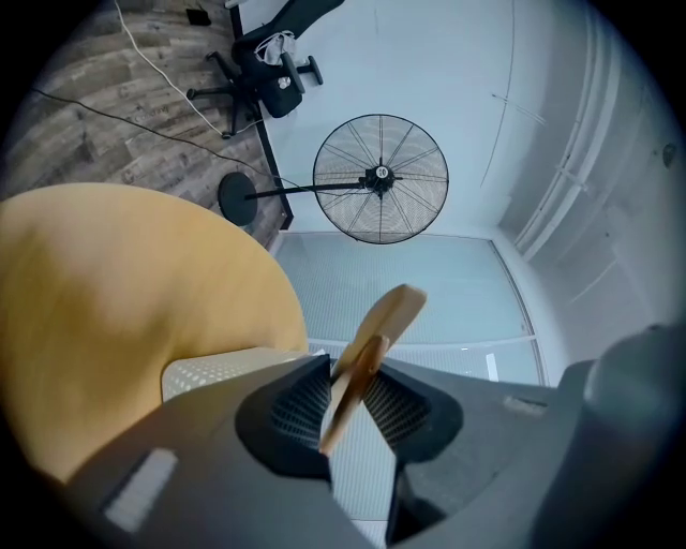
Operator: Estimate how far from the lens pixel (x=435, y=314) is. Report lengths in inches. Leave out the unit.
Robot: 38.5
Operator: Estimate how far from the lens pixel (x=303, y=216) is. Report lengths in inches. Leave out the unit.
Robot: 66.0
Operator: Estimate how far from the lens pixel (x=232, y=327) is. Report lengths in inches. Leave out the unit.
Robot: 8.9
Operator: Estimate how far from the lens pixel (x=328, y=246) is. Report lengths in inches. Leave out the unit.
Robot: 56.2
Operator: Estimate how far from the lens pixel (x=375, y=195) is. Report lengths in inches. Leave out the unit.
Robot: 33.6
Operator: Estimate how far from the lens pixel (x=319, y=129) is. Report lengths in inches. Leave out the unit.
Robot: 39.6
